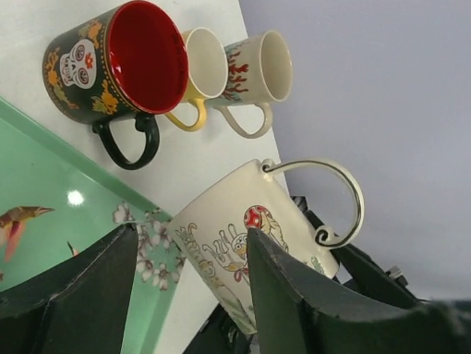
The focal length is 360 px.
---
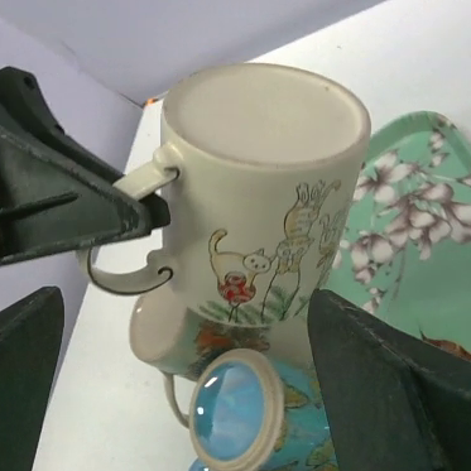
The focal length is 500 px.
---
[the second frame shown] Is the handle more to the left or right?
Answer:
Left
